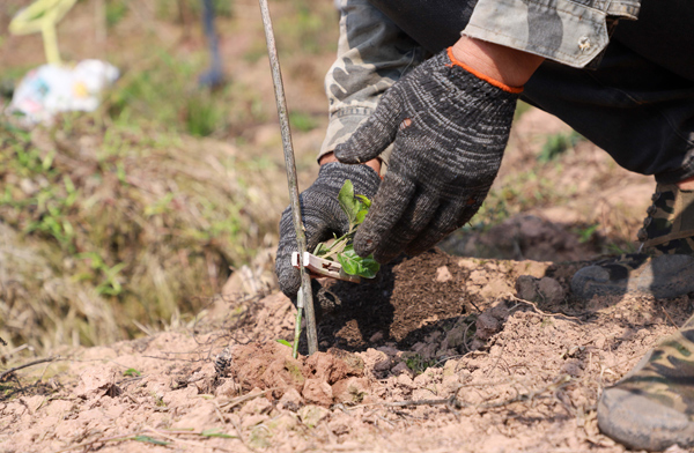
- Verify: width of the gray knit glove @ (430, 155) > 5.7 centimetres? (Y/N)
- Y
